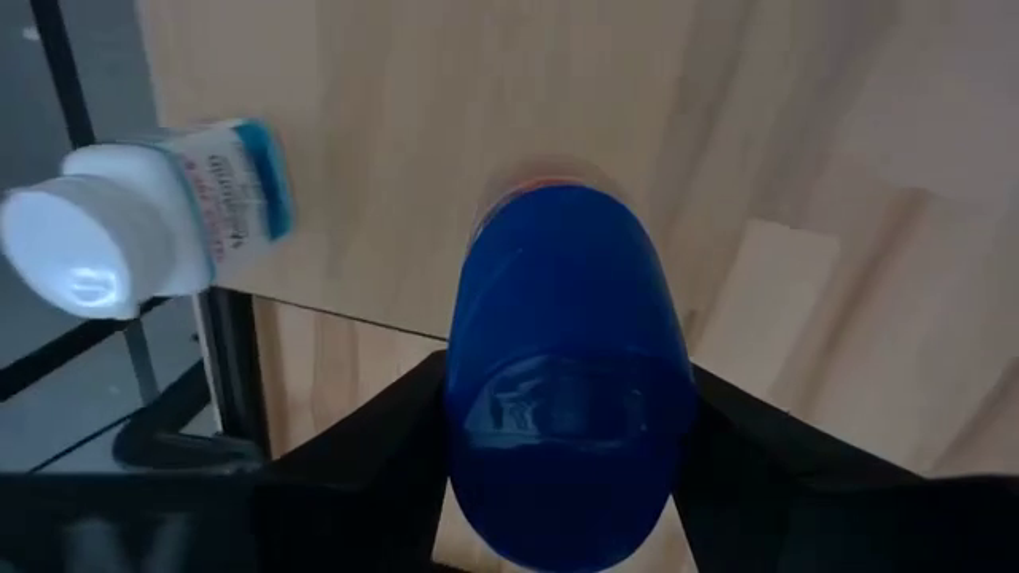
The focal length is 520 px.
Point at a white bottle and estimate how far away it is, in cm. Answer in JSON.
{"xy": [161, 212], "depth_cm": 15.0}
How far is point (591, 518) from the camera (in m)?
0.085
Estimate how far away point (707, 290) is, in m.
0.246
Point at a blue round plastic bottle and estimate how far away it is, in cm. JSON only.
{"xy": [570, 400], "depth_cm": 7.6}
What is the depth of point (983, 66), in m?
0.185
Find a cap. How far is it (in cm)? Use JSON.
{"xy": [86, 239], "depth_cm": 13.4}
